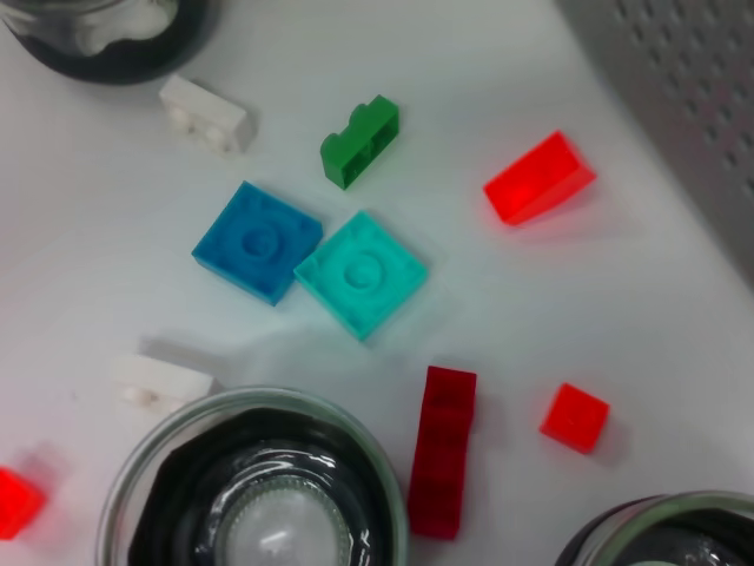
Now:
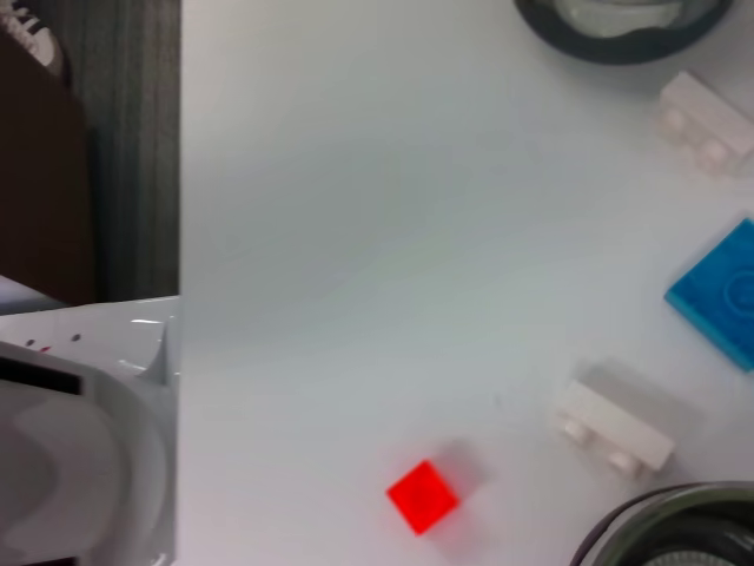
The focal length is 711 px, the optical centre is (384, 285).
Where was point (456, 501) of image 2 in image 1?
[43, 500]
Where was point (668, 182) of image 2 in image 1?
[187, 169]
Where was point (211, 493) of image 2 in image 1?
out of view
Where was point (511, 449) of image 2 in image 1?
[89, 436]
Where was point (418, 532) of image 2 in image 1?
[9, 537]
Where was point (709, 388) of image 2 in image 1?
[250, 328]
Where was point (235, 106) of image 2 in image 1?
out of view
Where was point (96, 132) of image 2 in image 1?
out of view
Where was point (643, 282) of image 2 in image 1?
[182, 256]
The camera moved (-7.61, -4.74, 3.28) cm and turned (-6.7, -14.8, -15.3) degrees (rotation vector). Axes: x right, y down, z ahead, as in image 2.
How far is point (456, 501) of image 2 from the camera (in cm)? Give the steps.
In image 1: (43, 500)
Lens distortion: small
With the camera's turn undone = (43, 500) rotated by (6.7, 14.8, 15.3) degrees = (223, 334)
Shift in x = 223 - 456 = -233 px
Pixels from centre = 223 - 384 = -161 px
Depth = (focal length · move right - pixels from centre · move ahead) / shift = (711 · (-7.61) - (-161) · 3.28) / (-233) = (-5410.71 - (-528.08)) / (-233) = -4882.63 / (-233) = 21.0 cm
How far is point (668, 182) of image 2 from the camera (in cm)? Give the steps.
In image 1: (187, 169)
Lens distortion: small
With the camera's turn undone = (187, 169) rotated by (6.7, 14.8, 15.3) degrees = (419, 63)
Shift in x = 419 - 668 = -249 px
Pixels from centre = 419 - 384 = 35 px
Depth = (focal length · move right - pixels from centre · move ahead) / shift = (711 · (-7.61) - 35 · 3.28) / (-249) = (-5410.71 - 114.8) / (-249) = -5525.51 / (-249) = 22.2 cm
